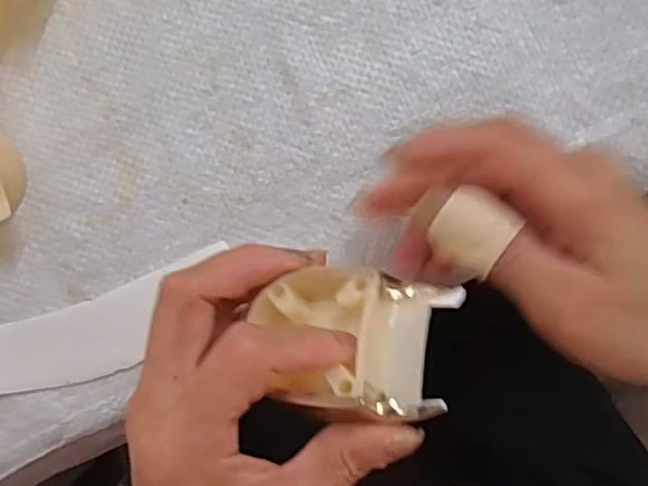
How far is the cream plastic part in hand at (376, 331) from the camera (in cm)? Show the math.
Endpoints: (249, 305), (462, 303)
Real size ~ 7.1 cm
Apparent size = sqrt((462 - 249)**2 + (305 - 303)**2) = 213 px
Focal length ~ 640 px
Distance from the camera = focal length * real size / apparent size = 640 * 7.1 / 213 = 21.3 cm
